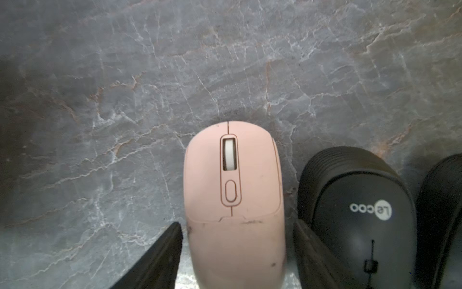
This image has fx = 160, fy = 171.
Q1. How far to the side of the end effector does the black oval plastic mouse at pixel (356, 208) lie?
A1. Right 6.2 cm

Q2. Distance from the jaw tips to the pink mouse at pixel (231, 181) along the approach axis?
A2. 0.7 cm

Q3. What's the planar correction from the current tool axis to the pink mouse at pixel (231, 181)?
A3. Left 0.2 cm and up 3.0 cm

